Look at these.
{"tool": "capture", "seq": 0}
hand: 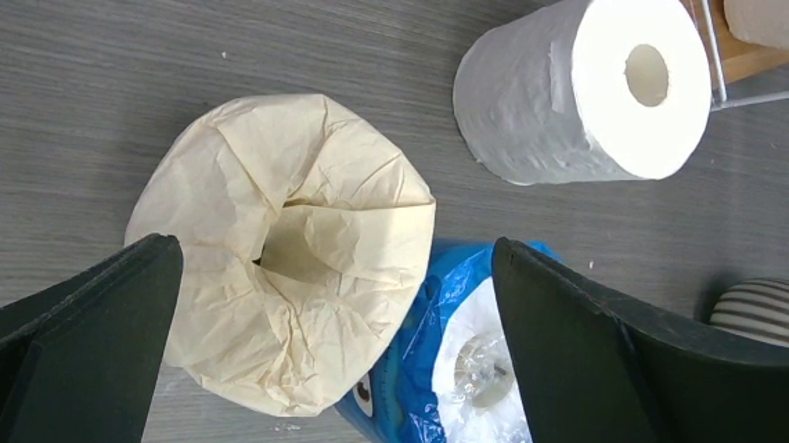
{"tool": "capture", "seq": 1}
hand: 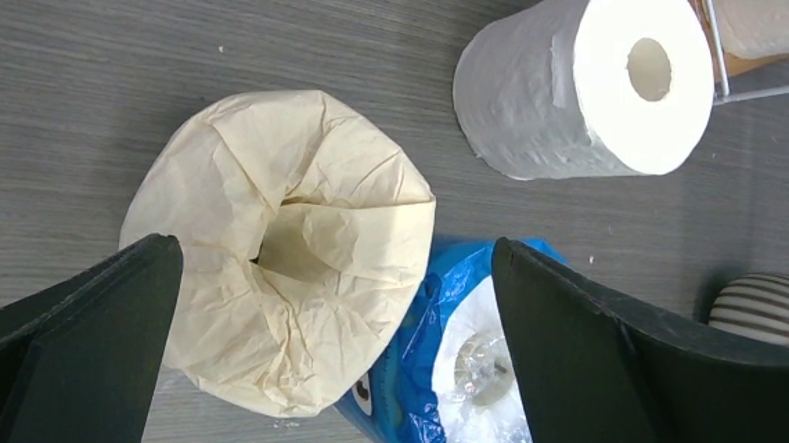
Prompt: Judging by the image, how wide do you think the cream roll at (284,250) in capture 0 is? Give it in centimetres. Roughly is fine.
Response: Approximately 10 centimeters.

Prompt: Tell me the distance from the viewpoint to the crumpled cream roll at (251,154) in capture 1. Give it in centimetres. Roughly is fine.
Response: It's about 18 centimeters away.

